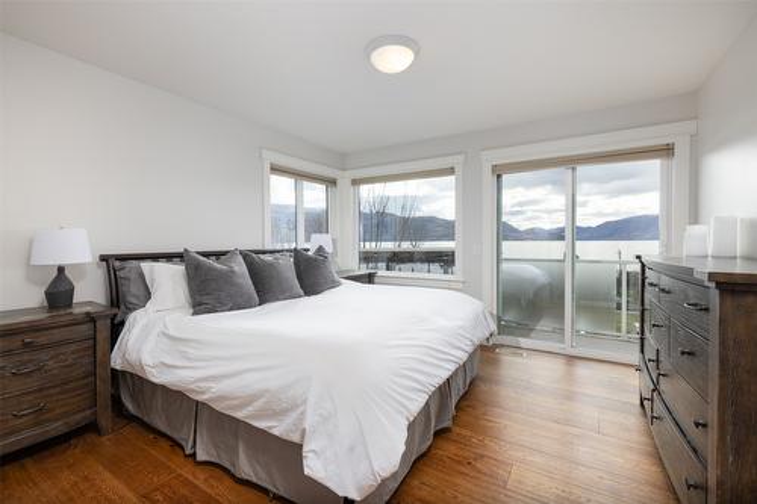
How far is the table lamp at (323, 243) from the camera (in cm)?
406.1
